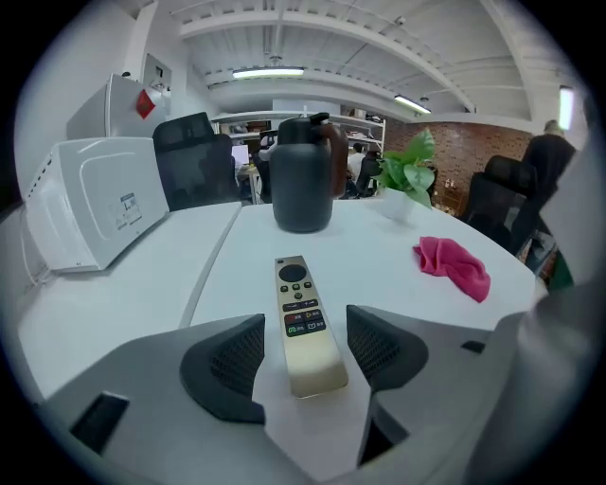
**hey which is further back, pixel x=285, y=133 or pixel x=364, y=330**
My answer is pixel x=285, y=133.

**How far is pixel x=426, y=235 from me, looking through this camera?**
Approximately 29.9 centimeters.

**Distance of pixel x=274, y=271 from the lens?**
19.8 centimeters.

